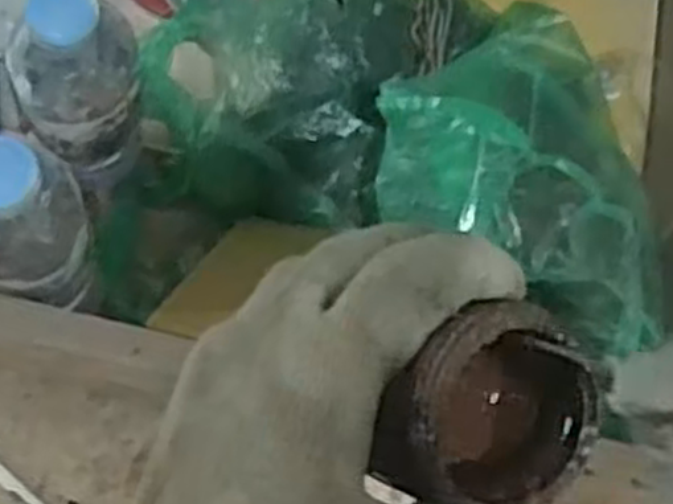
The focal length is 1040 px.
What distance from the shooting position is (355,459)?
0.26m

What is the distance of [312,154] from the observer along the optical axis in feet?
1.89

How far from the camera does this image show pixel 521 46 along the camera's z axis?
553mm

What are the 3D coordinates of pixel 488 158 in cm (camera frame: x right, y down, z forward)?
(7.2, -4.5, 50.4)

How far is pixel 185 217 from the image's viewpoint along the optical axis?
602mm

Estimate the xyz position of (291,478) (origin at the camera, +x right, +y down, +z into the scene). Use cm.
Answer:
(-1.1, 5.1, 24.3)

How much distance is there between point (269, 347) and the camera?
253mm

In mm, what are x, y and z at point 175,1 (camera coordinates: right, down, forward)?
(-99, -153, 618)

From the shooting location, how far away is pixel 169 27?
0.62 meters

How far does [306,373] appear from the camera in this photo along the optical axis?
0.807 ft

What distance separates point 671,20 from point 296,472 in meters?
0.52

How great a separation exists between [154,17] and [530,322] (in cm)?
43.3

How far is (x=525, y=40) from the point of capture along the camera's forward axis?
552mm

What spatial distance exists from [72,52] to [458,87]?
0.664 ft

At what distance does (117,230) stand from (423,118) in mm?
197

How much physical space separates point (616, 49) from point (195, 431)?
0.49 m

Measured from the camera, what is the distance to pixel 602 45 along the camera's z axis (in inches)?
26.25

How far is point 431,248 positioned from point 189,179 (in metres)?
0.35
